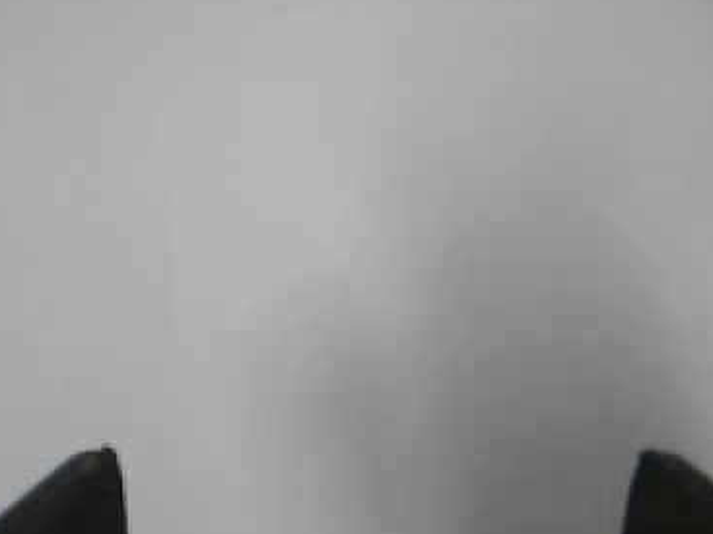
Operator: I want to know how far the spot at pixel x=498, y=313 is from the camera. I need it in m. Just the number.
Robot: 0.304
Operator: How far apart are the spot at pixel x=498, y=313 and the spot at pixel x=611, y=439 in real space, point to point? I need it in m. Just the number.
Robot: 0.053
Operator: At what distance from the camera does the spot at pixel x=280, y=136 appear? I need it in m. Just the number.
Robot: 0.306
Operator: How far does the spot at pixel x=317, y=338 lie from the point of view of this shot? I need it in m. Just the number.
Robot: 0.306
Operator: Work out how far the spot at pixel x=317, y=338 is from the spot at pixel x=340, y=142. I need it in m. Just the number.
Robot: 0.063
